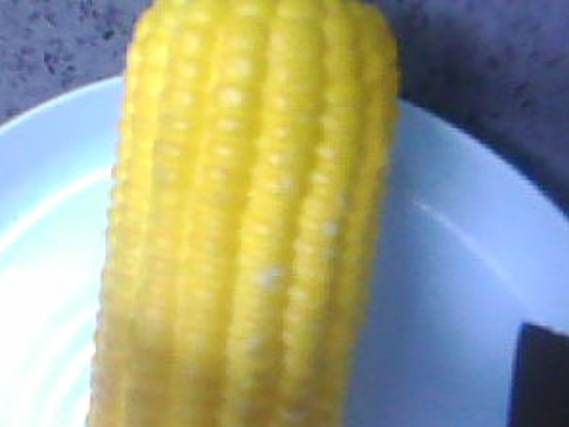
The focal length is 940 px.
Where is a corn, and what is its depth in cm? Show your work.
Location: (259, 112)
Edges: (102, 301), (357, 330)
Apparent size = √((357 − 102)² + (330 − 301)²) = 257 px
Real size ≈ 4.4 cm
Depth = focal length × real size / apparent size = 940 × 4.4 / 257 = 16.1 cm
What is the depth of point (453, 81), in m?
0.206
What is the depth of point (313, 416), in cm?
16.0
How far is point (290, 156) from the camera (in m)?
0.147
